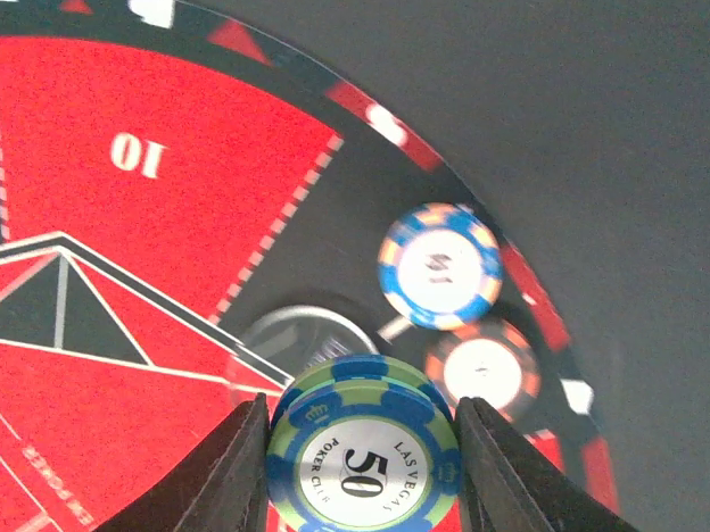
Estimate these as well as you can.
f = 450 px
Depth-wise, of the spot at 343,375 and the spot at 487,68, the nearer is the spot at 343,375.
Measured from the camera, the spot at 444,335 is 16.9 centimetres away.
The depth of the spot at 324,262 is 16.9 centimetres.
The estimated depth of the spot at 547,318 from the camera is 17.1 centimetres.
Going straight from the spot at 444,335 to the spot at 487,68 covers 9.9 centimetres.
Measured from the camera, the spot at 259,131 is 16.4 centimetres away.
The camera sees the spot at 89,509 at a depth of 18.5 centimetres.
